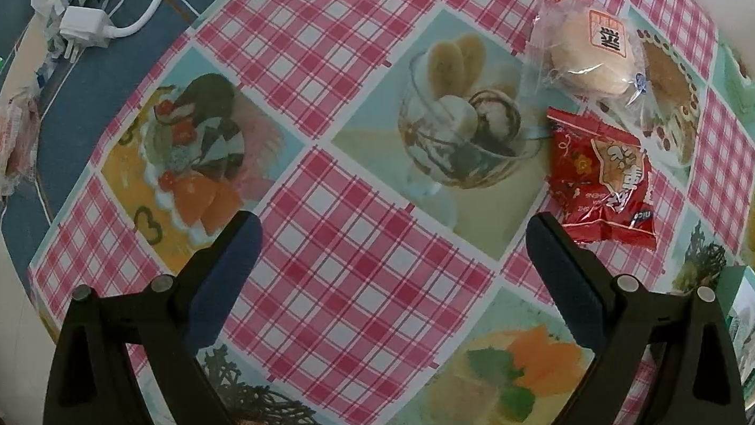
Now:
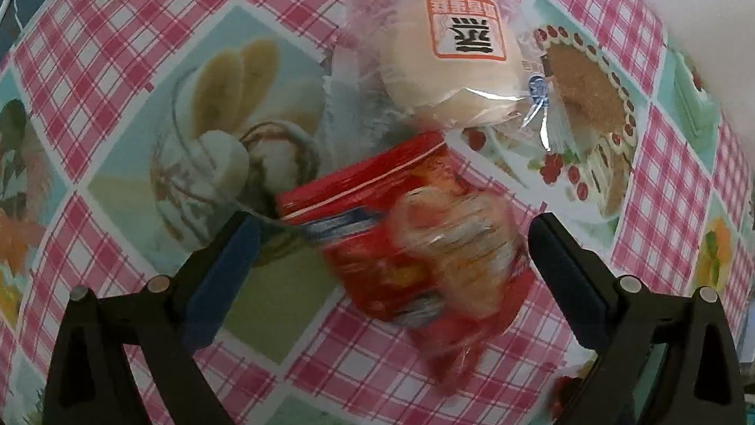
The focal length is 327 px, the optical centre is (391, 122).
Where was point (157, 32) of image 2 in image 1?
[380, 24]
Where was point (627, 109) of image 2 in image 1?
[692, 89]
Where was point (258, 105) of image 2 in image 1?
[477, 79]
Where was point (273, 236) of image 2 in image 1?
[497, 164]
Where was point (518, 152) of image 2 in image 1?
[628, 115]
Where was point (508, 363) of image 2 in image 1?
[630, 262]
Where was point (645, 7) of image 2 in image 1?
[700, 11]
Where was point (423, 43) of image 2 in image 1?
[588, 42]
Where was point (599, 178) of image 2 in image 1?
[676, 137]
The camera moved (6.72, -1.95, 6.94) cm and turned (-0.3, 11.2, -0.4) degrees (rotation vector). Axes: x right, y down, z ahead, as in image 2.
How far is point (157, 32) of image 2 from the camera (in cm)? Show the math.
Match in image 1: (380, 24)
Lens distortion: too large to triangulate
Depth: about 12.3 cm
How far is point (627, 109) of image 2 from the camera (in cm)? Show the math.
Match in image 1: (692, 89)
Lens distortion: too large to triangulate
Depth: about 17.2 cm
